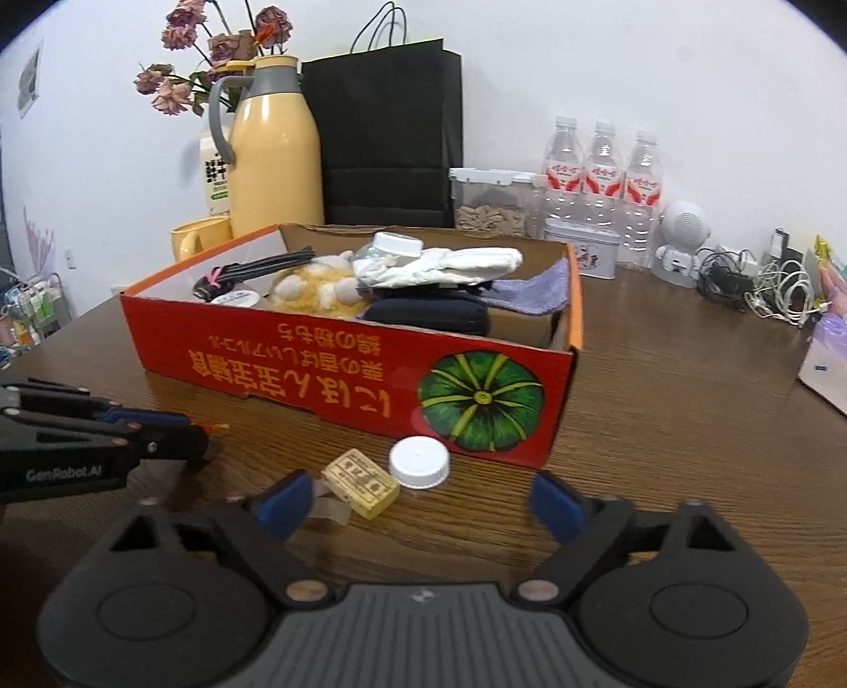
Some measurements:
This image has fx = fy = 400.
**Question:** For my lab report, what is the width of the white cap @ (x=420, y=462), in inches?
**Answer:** It's about 1.2 in across.

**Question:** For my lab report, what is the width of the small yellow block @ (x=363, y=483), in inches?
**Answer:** It's about 0.9 in across.

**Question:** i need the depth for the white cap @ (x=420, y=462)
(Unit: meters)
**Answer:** Its depth is about 0.188 m.

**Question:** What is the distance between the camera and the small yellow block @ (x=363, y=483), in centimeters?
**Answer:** 17.3 cm, roughly.

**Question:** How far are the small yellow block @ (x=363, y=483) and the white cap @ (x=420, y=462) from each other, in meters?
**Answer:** Looks like 0.030 m.

